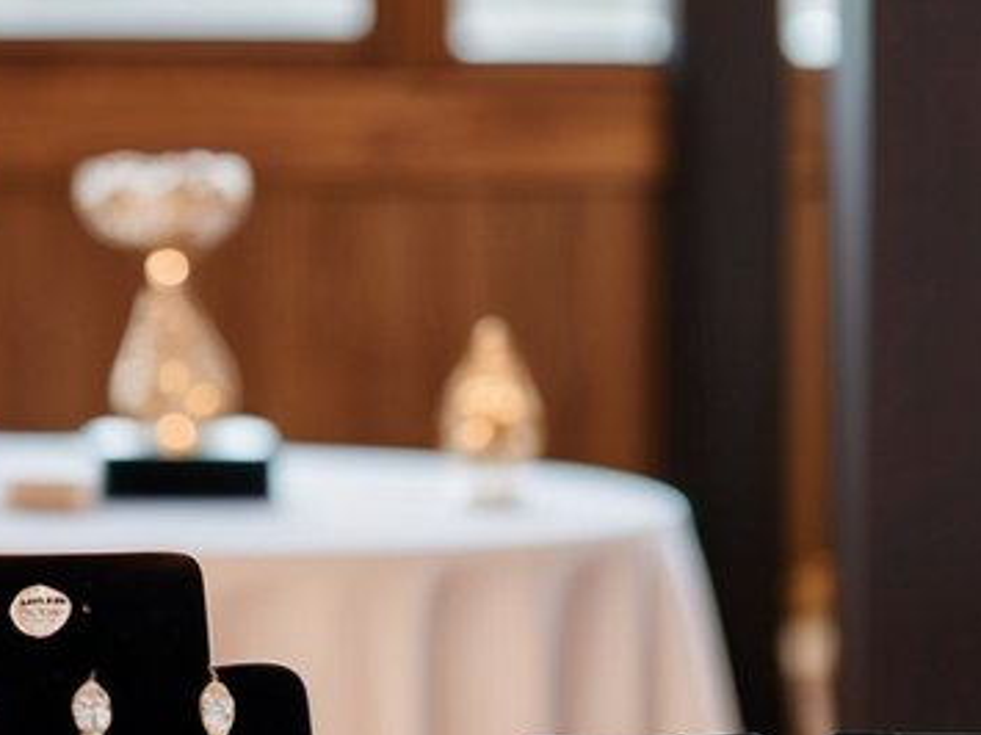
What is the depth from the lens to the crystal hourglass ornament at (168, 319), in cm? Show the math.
Opposite edges: (164, 152), (181, 457)
Physical size parallel to the image plane ≈ 36.8 cm
Size in pixels = √((181 - 164)² + (457 - 152)²) = 305 px
Focal length ≈ 3700 px
Distance from the camera = focal length × physical size / size in pixels = 3700 × 36.8 / 305 = 446.4 cm
